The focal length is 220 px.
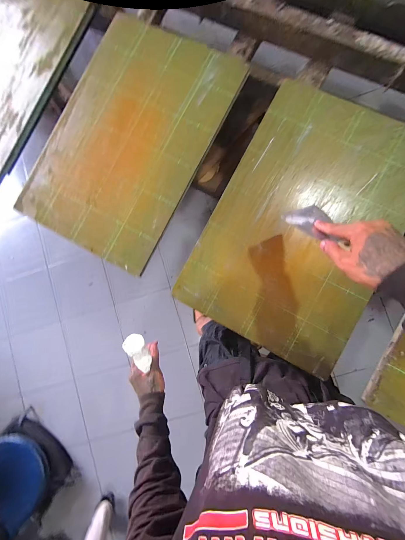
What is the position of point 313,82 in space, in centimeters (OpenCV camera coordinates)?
(26.9, -45.2, 54.2)

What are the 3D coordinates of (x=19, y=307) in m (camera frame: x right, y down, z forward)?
(-1.208, 0.249, 1.478)

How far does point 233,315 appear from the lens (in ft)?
1.72

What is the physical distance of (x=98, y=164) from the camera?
1.868ft

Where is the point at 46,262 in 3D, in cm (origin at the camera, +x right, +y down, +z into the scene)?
(-102.8, -4.7, 147.4)

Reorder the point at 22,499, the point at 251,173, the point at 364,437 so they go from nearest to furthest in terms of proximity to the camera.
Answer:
the point at 364,437 < the point at 251,173 < the point at 22,499

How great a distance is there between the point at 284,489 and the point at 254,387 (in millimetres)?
185

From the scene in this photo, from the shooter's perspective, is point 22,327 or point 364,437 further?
point 22,327

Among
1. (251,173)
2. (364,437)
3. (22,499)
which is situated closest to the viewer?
(364,437)

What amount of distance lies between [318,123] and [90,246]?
621 mm

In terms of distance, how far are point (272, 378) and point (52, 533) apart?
177.6cm

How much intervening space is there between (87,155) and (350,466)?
762 mm

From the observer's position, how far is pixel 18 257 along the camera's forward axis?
58.58 inches

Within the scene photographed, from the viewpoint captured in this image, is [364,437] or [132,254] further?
[132,254]

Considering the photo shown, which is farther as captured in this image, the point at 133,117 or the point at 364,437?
the point at 133,117

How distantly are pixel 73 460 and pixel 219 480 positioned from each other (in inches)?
67.30

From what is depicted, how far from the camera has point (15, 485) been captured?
1.27 m

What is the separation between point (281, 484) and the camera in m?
0.22

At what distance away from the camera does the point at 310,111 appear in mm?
527

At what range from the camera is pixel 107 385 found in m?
1.48

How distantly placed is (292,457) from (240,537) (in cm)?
9.9

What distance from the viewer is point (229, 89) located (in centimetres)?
53.7

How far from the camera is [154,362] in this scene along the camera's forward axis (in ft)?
1.77
